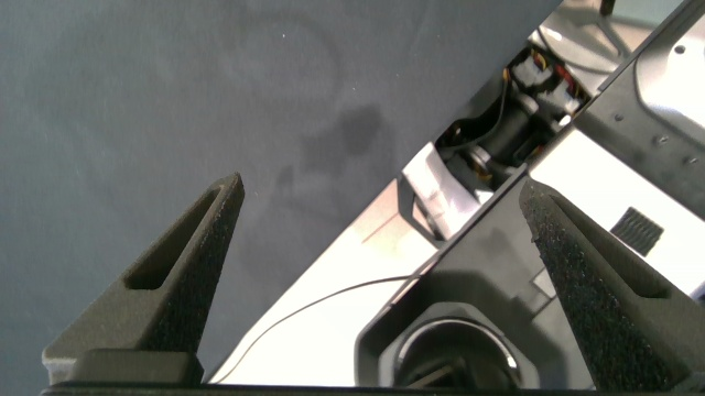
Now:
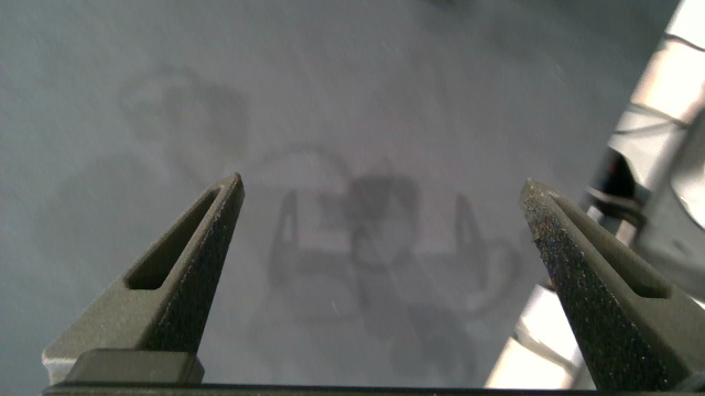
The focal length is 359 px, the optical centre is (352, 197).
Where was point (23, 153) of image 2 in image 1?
out of view
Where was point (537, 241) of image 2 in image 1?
on the gripper
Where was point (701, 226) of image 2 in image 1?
[645, 108]
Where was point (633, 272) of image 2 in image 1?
on the gripper
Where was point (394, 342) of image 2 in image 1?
[335, 96]
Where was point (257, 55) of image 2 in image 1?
out of view
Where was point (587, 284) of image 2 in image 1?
on the gripper
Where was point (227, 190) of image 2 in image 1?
on the gripper
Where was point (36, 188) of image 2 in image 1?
out of view
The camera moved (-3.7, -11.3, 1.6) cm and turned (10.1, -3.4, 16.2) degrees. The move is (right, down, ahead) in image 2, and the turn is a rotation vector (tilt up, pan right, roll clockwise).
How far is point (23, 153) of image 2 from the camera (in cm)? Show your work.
Match in image 1: out of view, so can't triangulate
Depth by eye ≈ 21.4 cm
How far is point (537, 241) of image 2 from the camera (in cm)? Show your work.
Match in image 1: it moves with the camera, so can't triangulate
Depth by eye ≈ 11.6 cm
